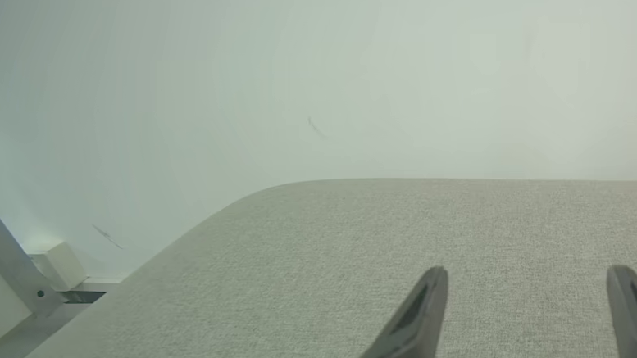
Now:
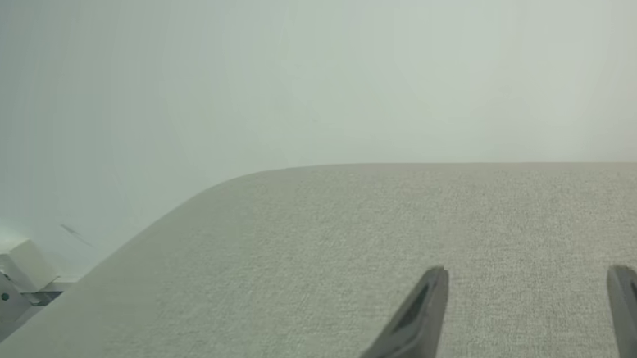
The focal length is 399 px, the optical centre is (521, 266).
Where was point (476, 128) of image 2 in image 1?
[485, 148]
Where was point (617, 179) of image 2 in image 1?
[608, 194]
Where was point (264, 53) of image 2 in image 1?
[297, 78]
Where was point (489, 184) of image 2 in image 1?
[495, 197]
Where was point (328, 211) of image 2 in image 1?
[356, 217]
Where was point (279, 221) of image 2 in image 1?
[315, 224]
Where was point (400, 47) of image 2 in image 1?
[419, 75]
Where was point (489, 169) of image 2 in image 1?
[496, 184]
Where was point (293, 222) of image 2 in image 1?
[327, 225]
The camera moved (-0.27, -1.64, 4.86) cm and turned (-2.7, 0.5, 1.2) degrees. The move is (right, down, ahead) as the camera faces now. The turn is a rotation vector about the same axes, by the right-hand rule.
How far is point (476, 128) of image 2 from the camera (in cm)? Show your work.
Match in image 1: (485, 148)
Lens distortion: small
Corrected for the turn = (485, 148) rotated by (2.7, -0.5, -1.2) degrees = (478, 128)
Shift in x = 478 − 476 = 2 px, too small to triangulate
Depth ≈ 56.0 cm
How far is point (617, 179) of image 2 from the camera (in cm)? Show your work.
Match in image 1: (608, 194)
Lens distortion: small
Corrected for the turn = (608, 194) rotated by (2.7, -0.5, -1.2) degrees = (603, 173)
Shift in x = 603 − 617 = -14 px
Pixels from centre = 603 − 521 = 82 px
Depth = (focal length × move right − pixels from centre × move ahead) ÷ shift = (399 × (-0.27) − 82 × 4.86) ÷ (-14) = (-107.73 − 398.52) ÷ (-14) = -506.25 ÷ (-14) = 36.2 cm
